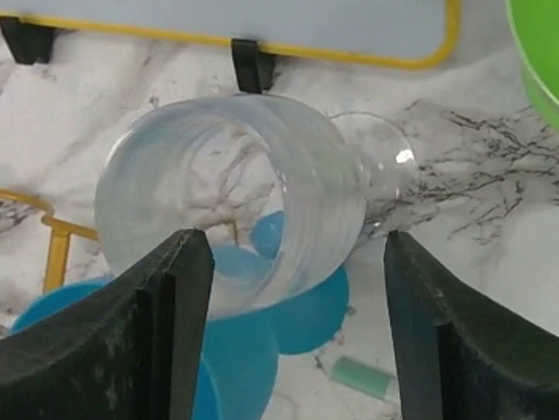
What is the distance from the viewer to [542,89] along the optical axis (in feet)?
0.454

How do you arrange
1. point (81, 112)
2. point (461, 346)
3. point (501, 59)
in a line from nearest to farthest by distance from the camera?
point (461, 346) → point (501, 59) → point (81, 112)

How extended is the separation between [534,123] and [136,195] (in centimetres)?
20.4

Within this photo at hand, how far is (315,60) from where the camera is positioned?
0.330m

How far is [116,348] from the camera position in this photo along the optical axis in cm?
8.6

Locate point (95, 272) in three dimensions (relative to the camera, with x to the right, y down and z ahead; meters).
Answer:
(-0.114, 0.038, 0.397)

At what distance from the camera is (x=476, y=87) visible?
0.302 m

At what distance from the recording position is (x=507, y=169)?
0.985 feet

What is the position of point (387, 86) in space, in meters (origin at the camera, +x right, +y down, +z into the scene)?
(0.057, -0.065, 0.318)

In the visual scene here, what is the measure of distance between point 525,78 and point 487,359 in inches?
9.87

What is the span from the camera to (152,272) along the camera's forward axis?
0.115 meters

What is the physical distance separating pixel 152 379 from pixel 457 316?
0.050 metres

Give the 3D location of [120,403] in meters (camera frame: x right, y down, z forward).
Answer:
(-0.022, 0.026, 0.088)

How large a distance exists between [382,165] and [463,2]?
0.092 metres

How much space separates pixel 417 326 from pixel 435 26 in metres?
0.196

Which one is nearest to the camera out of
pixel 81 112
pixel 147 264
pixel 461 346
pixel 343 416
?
pixel 461 346

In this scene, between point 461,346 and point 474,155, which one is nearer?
point 461,346

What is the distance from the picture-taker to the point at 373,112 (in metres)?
0.322

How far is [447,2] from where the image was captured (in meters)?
0.246

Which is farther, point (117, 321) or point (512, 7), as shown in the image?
point (512, 7)

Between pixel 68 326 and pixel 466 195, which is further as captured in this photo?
pixel 466 195

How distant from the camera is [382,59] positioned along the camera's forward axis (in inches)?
11.33

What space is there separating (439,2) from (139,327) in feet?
0.666
